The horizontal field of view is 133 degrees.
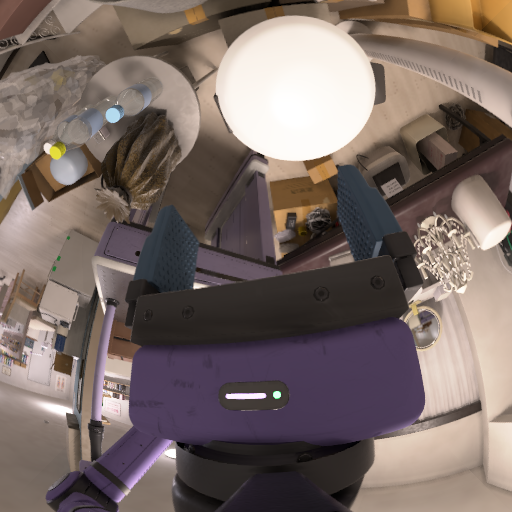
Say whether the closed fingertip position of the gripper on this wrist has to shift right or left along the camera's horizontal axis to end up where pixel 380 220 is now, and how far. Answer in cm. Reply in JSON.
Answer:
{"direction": "right", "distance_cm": 4.8}

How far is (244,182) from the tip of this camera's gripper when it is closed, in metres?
1.102

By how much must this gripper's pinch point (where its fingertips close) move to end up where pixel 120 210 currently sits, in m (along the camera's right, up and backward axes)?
(-0.272, 0.062, -0.250)

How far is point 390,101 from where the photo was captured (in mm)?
885

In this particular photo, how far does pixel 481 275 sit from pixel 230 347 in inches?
77.21

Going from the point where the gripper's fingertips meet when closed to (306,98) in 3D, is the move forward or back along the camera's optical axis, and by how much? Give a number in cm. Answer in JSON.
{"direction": "forward", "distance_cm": 11.4}

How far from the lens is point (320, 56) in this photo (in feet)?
0.636

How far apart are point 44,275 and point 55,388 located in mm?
5705

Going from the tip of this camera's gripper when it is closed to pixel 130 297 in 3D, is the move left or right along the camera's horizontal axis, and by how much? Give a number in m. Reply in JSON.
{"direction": "left", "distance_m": 0.058}

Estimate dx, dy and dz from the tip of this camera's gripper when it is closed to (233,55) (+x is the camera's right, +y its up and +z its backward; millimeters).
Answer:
(-31, 234, -76)

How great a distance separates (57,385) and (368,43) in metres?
9.553

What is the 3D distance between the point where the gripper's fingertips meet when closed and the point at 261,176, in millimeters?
1026

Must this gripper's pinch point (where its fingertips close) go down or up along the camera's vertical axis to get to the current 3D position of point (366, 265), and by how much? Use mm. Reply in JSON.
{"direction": "down", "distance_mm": 32}

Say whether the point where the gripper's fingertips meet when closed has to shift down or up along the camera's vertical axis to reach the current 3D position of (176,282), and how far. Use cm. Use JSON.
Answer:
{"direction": "down", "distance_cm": 4.3}

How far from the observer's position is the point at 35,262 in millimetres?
1975

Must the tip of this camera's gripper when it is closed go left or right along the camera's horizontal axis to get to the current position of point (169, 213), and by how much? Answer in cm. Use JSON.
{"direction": "left", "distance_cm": 5.1}

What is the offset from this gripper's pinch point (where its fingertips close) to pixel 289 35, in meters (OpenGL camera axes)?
(0.040, 0.247, -0.048)

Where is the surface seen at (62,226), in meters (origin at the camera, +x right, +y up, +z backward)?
(-1.860, 0.284, -1.539)

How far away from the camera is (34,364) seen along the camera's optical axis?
3.808 m

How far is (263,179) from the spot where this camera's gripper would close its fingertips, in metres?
1.017
